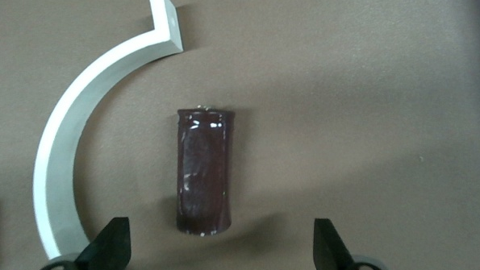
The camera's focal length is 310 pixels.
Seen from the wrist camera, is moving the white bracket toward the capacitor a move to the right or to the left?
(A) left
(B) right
(B) right
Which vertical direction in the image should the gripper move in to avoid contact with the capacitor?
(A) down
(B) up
(A) down
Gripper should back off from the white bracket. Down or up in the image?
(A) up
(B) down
(B) down
